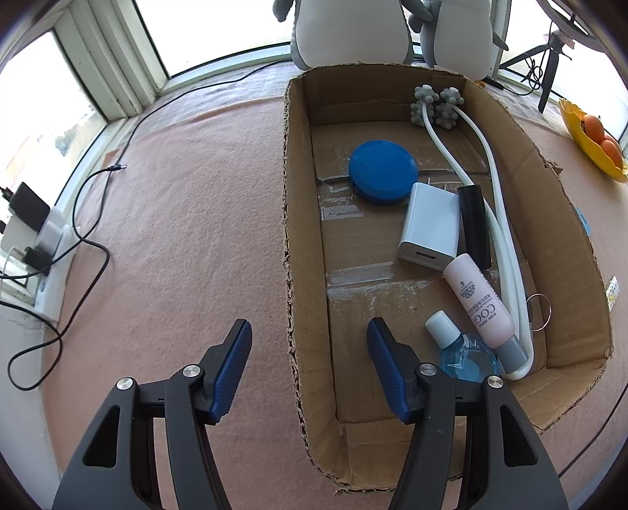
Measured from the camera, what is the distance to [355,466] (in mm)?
95

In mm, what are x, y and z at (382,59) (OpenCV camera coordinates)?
(99, -276, 233)

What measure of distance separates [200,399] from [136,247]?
0.582 ft

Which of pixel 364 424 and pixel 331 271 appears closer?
pixel 364 424

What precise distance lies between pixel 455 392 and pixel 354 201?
134mm

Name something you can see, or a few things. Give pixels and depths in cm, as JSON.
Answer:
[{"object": "white looped massager", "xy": [506, 244], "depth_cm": 10.9}, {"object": "small blue bottle", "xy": [462, 353], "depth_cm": 9.9}, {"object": "pink tube", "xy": [479, 300], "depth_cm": 10.0}, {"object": "white charger", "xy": [432, 226], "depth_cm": 12.5}, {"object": "round blue lid", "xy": [382, 173], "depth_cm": 15.2}, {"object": "cardboard box", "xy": [298, 235], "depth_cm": 10.3}]

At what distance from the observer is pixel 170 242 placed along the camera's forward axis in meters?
0.176

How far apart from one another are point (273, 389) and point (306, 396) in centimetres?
6.5

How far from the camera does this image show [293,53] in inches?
10.03

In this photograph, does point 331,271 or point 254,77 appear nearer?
point 331,271

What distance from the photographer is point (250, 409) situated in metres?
0.120

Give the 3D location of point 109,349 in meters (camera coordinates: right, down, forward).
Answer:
(-0.170, 0.075, 0.143)

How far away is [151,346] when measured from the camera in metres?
0.141

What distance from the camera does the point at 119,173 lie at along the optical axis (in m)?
0.242

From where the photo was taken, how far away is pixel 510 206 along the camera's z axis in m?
0.141

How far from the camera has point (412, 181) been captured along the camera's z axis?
14.9 centimetres

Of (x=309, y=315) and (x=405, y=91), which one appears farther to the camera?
(x=405, y=91)

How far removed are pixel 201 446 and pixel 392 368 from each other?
6.9 cm
